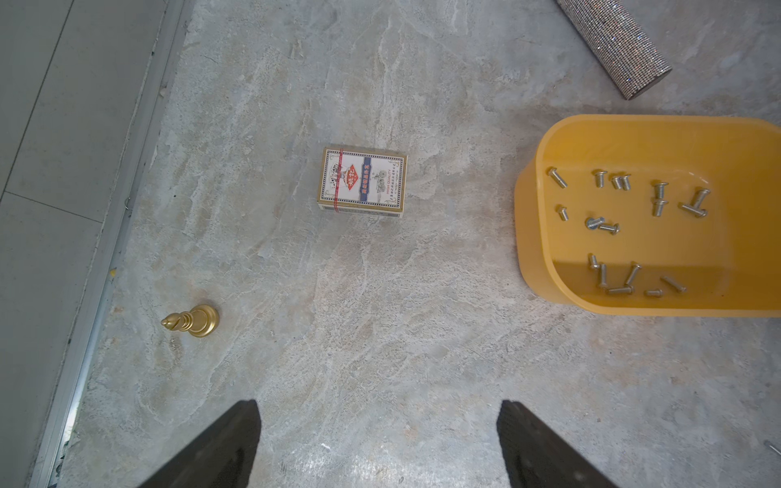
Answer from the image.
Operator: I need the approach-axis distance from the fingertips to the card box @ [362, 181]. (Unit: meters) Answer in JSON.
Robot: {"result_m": 0.21}
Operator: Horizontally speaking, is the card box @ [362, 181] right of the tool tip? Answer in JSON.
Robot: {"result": false}
